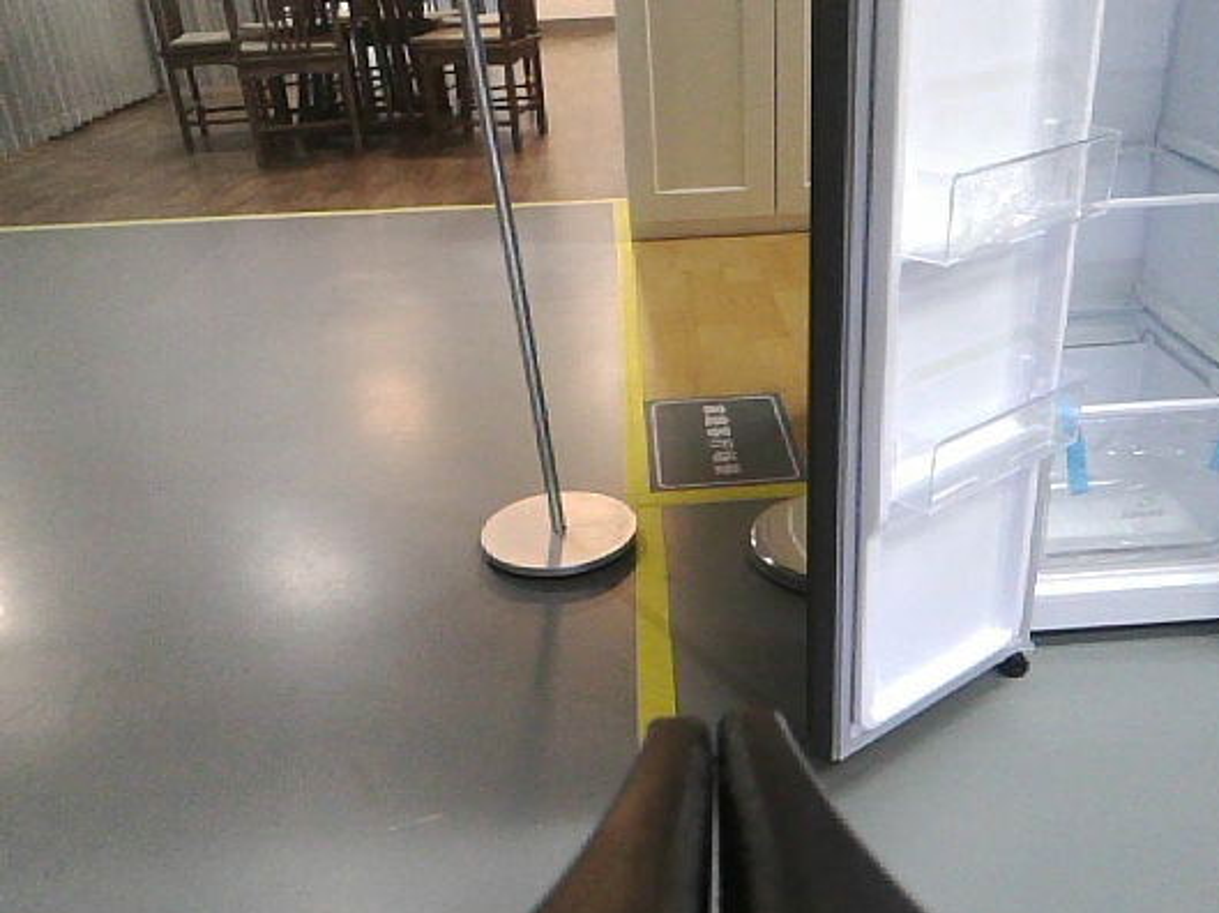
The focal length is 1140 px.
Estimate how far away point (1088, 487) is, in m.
1.594
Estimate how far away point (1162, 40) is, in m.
1.708
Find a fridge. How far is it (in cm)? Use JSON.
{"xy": [1084, 201], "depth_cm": 123.5}
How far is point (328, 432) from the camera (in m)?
2.472
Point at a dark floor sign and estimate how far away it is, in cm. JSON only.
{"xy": [720, 439], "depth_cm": 234.9}
